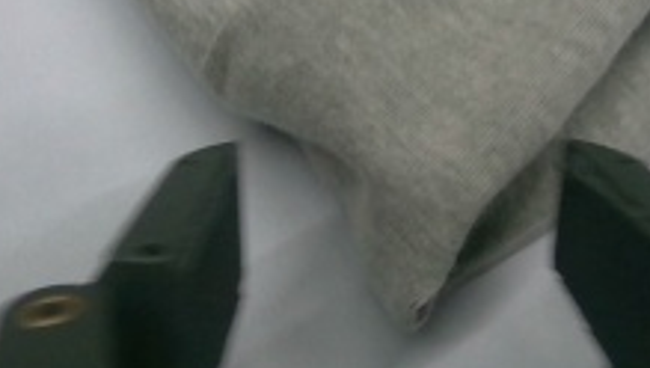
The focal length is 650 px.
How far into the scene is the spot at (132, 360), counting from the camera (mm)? 73 mm
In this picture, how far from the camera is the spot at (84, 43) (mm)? 156 mm
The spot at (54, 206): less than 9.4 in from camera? Yes
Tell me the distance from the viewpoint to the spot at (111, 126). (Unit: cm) 14.4 cm
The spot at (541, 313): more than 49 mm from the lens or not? Yes
